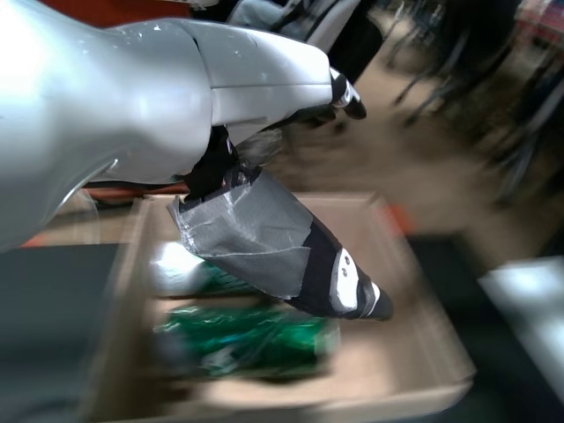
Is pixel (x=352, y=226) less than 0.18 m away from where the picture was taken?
Nope
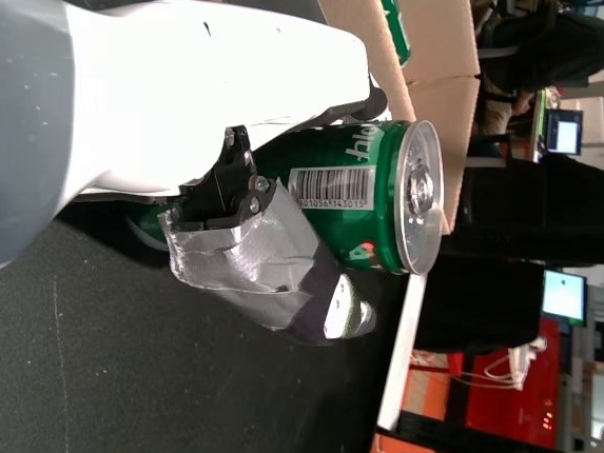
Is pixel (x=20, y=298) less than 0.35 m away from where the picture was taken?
Yep
